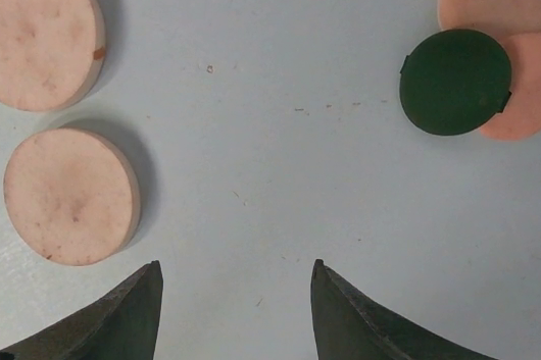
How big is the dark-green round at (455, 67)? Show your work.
Real size ≈ 5.0 cm
Opposite edges: (455, 30), (455, 134)
Size in the image = 134 − 30 = 104 px
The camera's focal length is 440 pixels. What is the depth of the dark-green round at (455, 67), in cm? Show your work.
Distance = focal length × real size ÷ size in the image = 440 × 5.0 ÷ 104 = 21.2 cm
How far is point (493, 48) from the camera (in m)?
0.207
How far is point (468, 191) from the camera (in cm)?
24.4
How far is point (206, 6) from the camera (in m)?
0.247
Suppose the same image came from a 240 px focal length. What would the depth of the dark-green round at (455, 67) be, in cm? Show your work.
Distance = focal length × real size ÷ size in the image = 240 × 5.0 ÷ 104 = 11.5 cm
